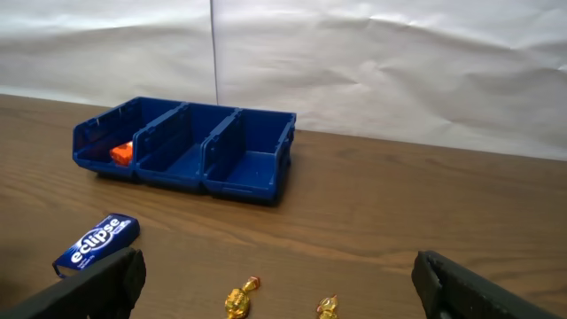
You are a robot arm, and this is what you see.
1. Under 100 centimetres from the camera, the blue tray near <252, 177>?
yes
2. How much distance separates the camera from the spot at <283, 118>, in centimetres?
46.3 centimetres
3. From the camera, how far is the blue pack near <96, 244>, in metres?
0.288 metres
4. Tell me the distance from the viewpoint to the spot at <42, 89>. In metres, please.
0.707 metres
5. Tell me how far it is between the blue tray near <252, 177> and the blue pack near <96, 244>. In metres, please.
0.217 metres
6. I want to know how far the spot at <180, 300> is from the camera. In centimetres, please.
26.6 centimetres
